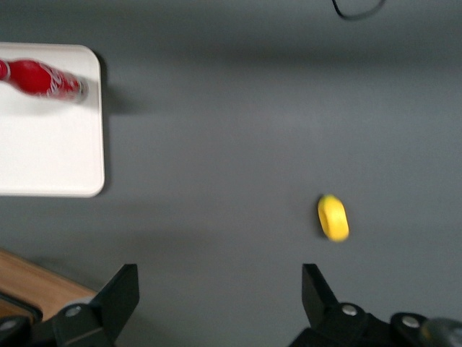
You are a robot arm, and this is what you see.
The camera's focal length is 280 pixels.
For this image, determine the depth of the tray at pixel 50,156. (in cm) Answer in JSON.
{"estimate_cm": 51.3}

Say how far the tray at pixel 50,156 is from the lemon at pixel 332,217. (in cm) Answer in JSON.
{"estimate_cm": 53.1}

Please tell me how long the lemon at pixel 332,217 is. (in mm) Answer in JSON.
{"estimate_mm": 91}

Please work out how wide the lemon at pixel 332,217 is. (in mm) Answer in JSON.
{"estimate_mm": 50}

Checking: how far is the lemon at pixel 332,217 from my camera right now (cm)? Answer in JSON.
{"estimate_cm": 50.3}

